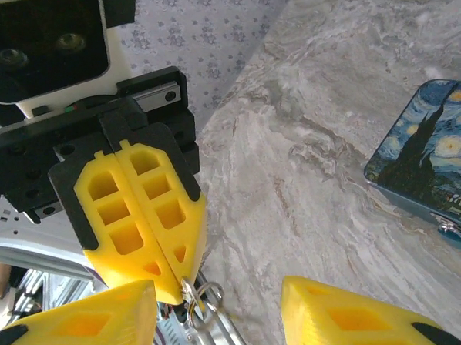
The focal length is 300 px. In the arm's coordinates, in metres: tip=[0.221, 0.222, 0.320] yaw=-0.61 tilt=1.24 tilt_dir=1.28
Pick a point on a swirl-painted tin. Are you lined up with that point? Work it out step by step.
Swirl-painted tin: pixel (418, 146)
Where the gripper would land if lowered vertically: below the picture
Gap right in the picture ≈ 0.068 m
Gap up in the picture ≈ 0.177 m
Picture right, in the arm's axes = (cos(yaw), sin(yaw)) = (cos(-0.61), sin(-0.61)) = (0.820, -0.573)
Picture up, in the arm's axes = (-sin(yaw), cos(yaw)) = (0.573, 0.820)
Move = gap right × picture right + gap up × picture up = 0.068 × (0.820, -0.573) + 0.177 × (0.573, 0.820) = (0.157, 0.106) m
Goal = tip + move = (0.221, 0.222) + (0.157, 0.106) = (0.378, 0.328) m
Distance to move = √(0.157² + 0.106²) = 0.189 m
Lined up (within 0.02 m)? 0.189 ≥ 0.02, so no
